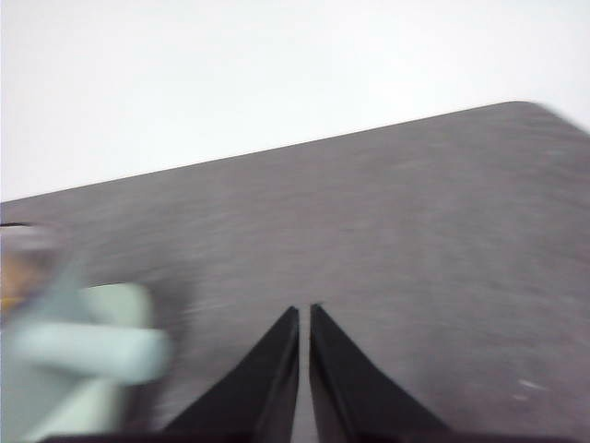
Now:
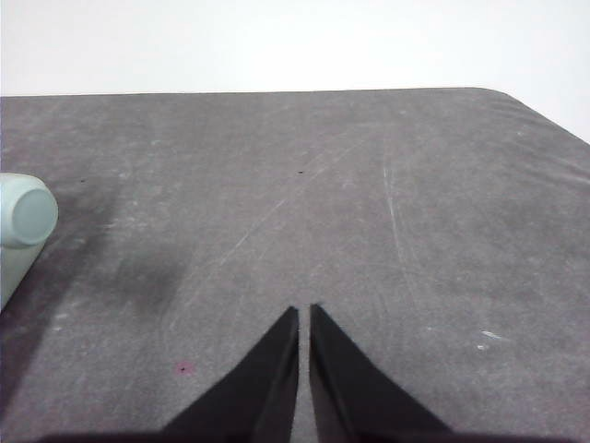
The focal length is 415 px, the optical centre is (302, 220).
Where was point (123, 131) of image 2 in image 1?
[185, 209]
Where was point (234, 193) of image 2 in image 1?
[286, 262]
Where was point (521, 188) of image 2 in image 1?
[556, 220]
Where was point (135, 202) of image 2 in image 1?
[205, 283]
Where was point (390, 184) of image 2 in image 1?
[426, 233]
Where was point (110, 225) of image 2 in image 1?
[188, 311]
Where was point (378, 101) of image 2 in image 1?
[409, 135]
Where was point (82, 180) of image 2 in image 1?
[160, 266]
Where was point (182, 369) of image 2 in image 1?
out of view
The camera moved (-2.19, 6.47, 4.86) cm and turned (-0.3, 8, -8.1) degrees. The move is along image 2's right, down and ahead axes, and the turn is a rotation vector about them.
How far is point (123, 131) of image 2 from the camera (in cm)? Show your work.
Same point in image 1: (185, 209)
Lens distortion: small
With the camera's turn undone = (185, 209) rotated by (0.3, -8, 8.1) degrees = (123, 185)
Shift in y = 185 − 131 = 54 px
Pixels from centre = 185 − 220 = -35 px
Depth = (focal length × move down − pixels from centre × move ahead) / shift = (415 × 6.47 − (-35) × 4.86) / 54 = (2685.05 − (-170.1)) / 54 = 2855.15 / 54 = 52.9 cm
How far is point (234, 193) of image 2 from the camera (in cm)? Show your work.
Same point in image 1: (286, 262)
Lens distortion: small
With the camera's turn undone = (286, 262) rotated by (0.3, -8, 8.1) degrees = (222, 254)
Shift in y = 254 − 193 = 61 px
Pixels from centre = 254 − 220 = 34 px
Depth = (focal length × move down − pixels from centre × move ahead) / shift = (415 × 6.47 − 34 × 4.86) / 61 = (2685.05 − 165.24) / 61 = 2519.81 / 61 = 41.3 cm
